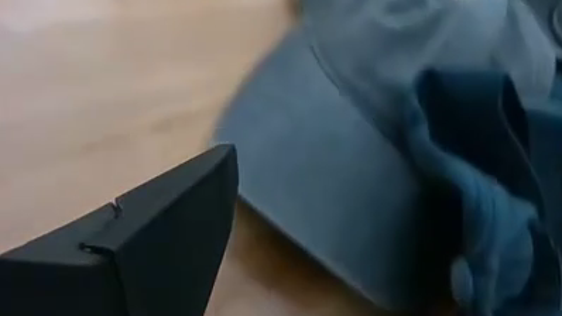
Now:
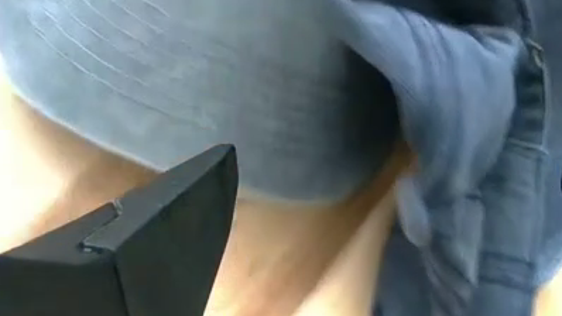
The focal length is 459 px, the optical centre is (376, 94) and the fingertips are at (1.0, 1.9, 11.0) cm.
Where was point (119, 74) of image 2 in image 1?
[283, 176]
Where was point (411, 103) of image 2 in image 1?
[468, 205]
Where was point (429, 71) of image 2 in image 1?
[480, 193]
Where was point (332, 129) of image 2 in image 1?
[402, 258]
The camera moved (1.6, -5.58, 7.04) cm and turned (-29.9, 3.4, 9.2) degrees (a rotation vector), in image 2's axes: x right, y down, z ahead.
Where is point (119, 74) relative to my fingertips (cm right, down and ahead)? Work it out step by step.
Same point in image 1: (283, 176)
Lens distortion: small
Without the rotation = (283, 176) rotated by (29.9, -3.4, -9.2) degrees = (245, -53)
Parallax in y = -53 - 74 = -127 px
Pixels from centre = -53 - 94 = -147 px
Depth = (focal length × move down - pixels from centre × move ahead) / parallax = (459 × (-5.58) - (-147) × 7.04) / (-127) = (-2561.22 - (-1034.88)) / (-127) = -1526.34 / (-127) = 12.0 cm
Right of the camera = (x - centre x) × depth / focal length = (119 - 376) × 12.0 / 459 = -6.7 cm
Down from the camera = (y - centre y) × depth / focal length = (74 - 94) × 12.0 / 459 = -0.5 cm
From the fingertips = (right, down, depth) - fingertips = (-6.7, -0.5, 12.0) - (1.0, 1.9, 11.0) = (-7.7, -2.4, 1.0) cm
Would closing now pinch that exact spot? no
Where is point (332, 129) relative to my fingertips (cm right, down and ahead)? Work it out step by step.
Same point in image 1: (402, 258)
Lens distortion: small
Without the rotation = (402, 258) rotated by (29.9, -3.4, -9.2) degrees = (379, 8)
Parallax in y = 8 - 129 = -121 px
Pixels from centre = 8 - 94 = -86 px
Depth = (focal length × move down - pixels from centre × move ahead) / parallax = (459 × (-5.58) - (-86) × 7.04) / (-121) = (-2561.22 - (-605.44)) / (-121) = -1955.78 / (-121) = 16.2 cm
Right of the camera = (x - centre x) × depth / focal length = (332 - 376) × 16.2 / 459 = -1.6 cm
Down from the camera = (y - centre y) × depth / focal length = (129 - 94) × 16.2 / 459 = 1.2 cm
From the fingertips = (right, down, depth) - fingertips = (-1.6, 1.2, 16.2) - (1.0, 1.9, 11.0) = (-2.6, -0.7, 5.2) cm
Would closing now pinch that exact spot? no
